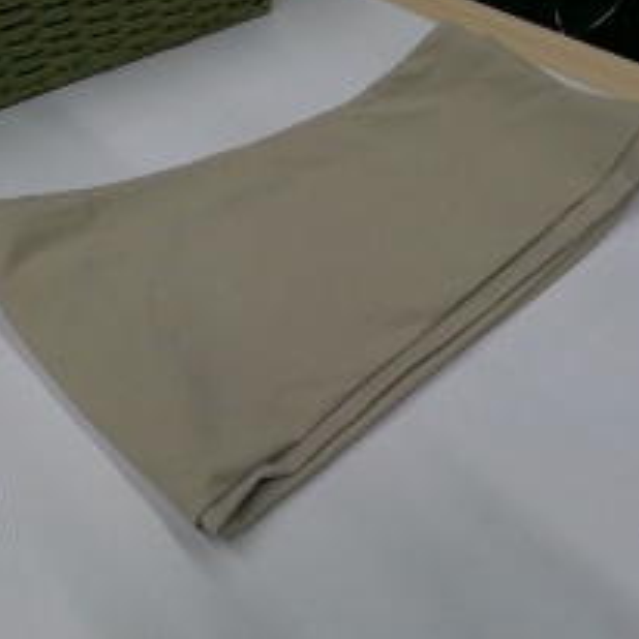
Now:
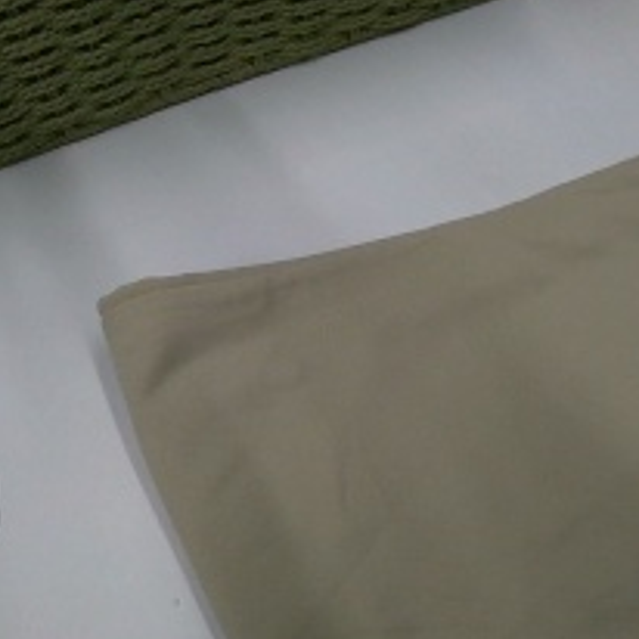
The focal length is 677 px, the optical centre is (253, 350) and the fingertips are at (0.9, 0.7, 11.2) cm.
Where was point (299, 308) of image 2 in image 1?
[113, 214]
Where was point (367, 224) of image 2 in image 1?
[160, 164]
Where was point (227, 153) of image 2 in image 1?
[52, 135]
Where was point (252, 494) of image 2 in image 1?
[90, 326]
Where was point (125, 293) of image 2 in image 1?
out of view
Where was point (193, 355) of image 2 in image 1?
[37, 247]
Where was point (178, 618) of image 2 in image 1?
[62, 437]
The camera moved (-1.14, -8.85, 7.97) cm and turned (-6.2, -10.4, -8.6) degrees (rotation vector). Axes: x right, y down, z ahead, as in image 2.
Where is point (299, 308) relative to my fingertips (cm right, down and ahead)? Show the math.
Match in image 1: (113, 214)
Lens distortion: small
With the camera's turn undone = (113, 214) rotated by (6.2, 10.4, 8.6) degrees = (263, 128)
Shift in y = 128 - 308 = -180 px
Pixels from centre = 128 - 350 = -222 px
Depth = (focal length * move down - pixels from centre * move ahead) / shift = (677 * (-8.85) - (-222) * 7.97) / (-180) = (-5991.45 - (-1769.34)) / (-180) = -4222.11 / (-180) = 23.5 cm
Right of the camera = (x - centre x) * depth / focal length = (299 - 253) * 23.5 / 677 = 1.6 cm
Down from the camera = (y - centre y) * depth / focal length = (308 - 350) * 23.5 / 677 = -1.5 cm
Offset = (right, down, depth) - fingertips = (1.6, -1.5, 23.5) - (0.9, 0.7, 11.2) = (0.7, -2.2, 12.3) cm
Is that point where the fingertips would close? no
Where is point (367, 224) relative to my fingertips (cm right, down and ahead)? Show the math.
Match in image 1: (160, 164)
Lens distortion: small
With the camera's turn undone = (160, 164) rotated by (6.2, 10.4, 8.6) degrees = (317, 81)
Shift in y = 81 - 224 = -143 px
Pixels from centre = 81 - 350 = -269 px
Depth = (focal length * move down - pixels from centre * move ahead) / shift = (677 * (-8.85) - (-269) * 7.97) / (-143) = (-5991.45 - (-2143.93)) / (-143) = -3847.52 / (-143) = 26.9 cm
Right of the camera = (x - centre x) * depth / focal length = (367 - 253) * 26.9 / 677 = 4.5 cm
Down from the camera = (y - centre y) * depth / focal length = (224 - 350) * 26.9 / 677 = -5.0 cm
Offset = (right, down, depth) - fingertips = (4.5, -5.0, 26.9) - (0.9, 0.7, 11.2) = (3.6, -5.7, 15.7) cm
Is that point where the fingertips would close? no
